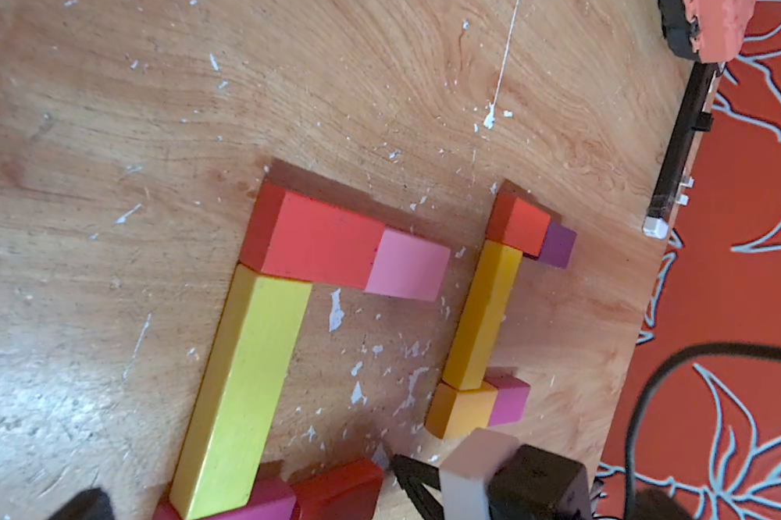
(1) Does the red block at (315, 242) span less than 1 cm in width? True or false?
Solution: false
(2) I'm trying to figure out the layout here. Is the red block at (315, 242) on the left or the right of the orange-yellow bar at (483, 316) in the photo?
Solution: left
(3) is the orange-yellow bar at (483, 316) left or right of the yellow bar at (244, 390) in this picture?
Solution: right
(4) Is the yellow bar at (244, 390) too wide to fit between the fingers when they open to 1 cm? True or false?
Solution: true
